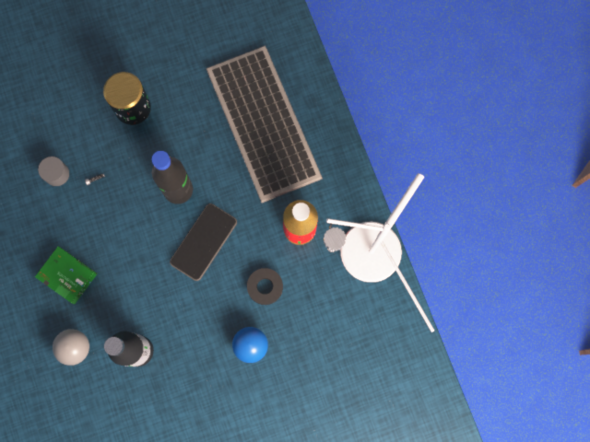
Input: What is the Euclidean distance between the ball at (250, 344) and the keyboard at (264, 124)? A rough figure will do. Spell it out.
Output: forty-four centimetres
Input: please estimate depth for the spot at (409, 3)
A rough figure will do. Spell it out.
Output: two hundred seventy-three centimetres
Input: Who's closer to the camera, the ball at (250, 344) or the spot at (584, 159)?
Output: the ball at (250, 344)
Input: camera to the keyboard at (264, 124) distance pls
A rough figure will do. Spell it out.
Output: one hundred sixty-seven centimetres
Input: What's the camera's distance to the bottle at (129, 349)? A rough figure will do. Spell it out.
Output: one hundred forty-two centimetres
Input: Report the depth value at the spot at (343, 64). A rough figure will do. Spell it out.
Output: two hundred sixty-nine centimetres
